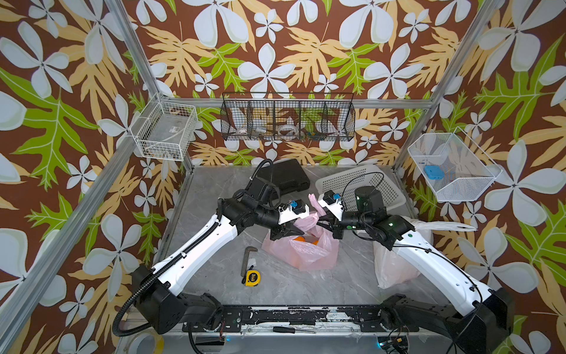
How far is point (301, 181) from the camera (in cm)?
108.2
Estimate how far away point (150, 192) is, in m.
0.900
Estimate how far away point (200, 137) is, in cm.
111.9
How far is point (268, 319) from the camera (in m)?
0.766
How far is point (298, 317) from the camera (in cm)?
76.7
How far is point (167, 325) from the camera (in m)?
0.429
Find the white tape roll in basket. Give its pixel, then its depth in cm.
(285, 129), 100.1 cm
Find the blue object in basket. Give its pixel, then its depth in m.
(433, 172), 0.842 m
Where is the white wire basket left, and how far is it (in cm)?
(164, 131), 86.4 cm
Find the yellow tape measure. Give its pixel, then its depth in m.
(252, 278), 0.826 m
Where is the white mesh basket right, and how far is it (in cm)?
(455, 168), 83.3 cm
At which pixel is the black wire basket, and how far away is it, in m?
(249, 116), 0.981 m
